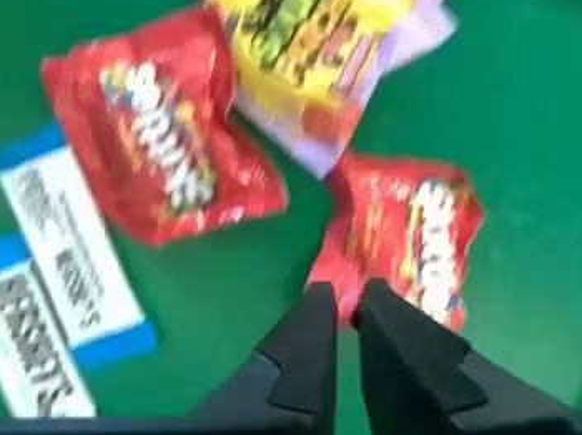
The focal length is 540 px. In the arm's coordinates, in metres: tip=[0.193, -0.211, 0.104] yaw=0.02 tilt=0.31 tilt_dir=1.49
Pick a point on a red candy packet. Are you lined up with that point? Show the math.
Red candy packet: pixel (182, 176)
Going straight down, the gripper lands at: (319, 245)
Error right in the picture: about -0.052 m
Error up in the picture: about 0.027 m
Picture right, in the arm's axes = (cos(yaw), sin(yaw)) = (cos(0.02), sin(0.02)) = (1.000, 0.020)
Picture up, in the arm's axes = (-sin(yaw), cos(yaw)) = (-0.020, 1.000)
Move = error right * picture right + error up * picture up = -0.052 * (1.000, 0.020) + 0.027 * (-0.020, 1.000) = (-0.053, 0.026) m
Target = tip + move = (0.193, -0.211) + (-0.053, 0.026) = (0.140, -0.185) m
Distance to move = sqrt((-0.053)^2 + 0.026^2) = 0.059 m
Lined up (within 0.02 m)? 0.059 >= 0.02, so no
